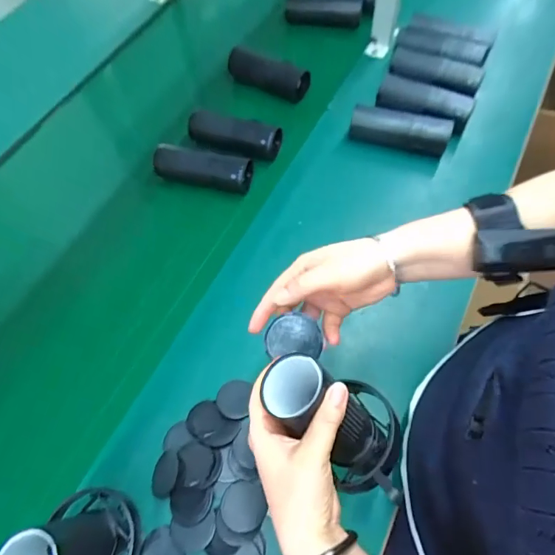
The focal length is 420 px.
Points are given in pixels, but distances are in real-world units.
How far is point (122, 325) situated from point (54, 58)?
4.934 feet

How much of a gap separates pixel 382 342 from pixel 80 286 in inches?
19.96

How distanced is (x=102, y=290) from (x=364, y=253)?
0.525m

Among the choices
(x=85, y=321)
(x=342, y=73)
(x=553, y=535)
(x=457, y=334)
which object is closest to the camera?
(x=553, y=535)

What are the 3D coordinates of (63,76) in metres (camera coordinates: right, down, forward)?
(-0.902, -0.849, 1.756)

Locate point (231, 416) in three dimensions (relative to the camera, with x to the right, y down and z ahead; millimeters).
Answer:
(-57, 173, 516)

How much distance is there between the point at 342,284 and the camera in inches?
13.85

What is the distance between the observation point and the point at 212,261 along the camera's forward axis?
74.4 centimetres

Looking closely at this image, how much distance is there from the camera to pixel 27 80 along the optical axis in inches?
67.02

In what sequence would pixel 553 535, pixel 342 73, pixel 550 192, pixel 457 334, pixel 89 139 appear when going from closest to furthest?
pixel 553 535 < pixel 550 192 < pixel 457 334 < pixel 342 73 < pixel 89 139

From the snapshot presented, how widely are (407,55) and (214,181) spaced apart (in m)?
0.444

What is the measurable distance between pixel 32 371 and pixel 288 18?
2.967 ft

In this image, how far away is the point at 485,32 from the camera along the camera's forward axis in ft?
2.853

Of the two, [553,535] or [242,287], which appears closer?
[553,535]

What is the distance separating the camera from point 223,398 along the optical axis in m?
0.531

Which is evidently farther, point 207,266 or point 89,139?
point 89,139

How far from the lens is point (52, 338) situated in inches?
26.76

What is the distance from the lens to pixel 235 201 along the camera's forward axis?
2.326ft

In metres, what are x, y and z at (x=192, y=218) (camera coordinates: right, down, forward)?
(-0.150, -0.105, 0.737)

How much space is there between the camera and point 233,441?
1.657 feet

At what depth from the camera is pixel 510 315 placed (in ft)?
1.582

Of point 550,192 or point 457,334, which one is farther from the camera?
point 457,334

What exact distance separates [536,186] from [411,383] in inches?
13.23
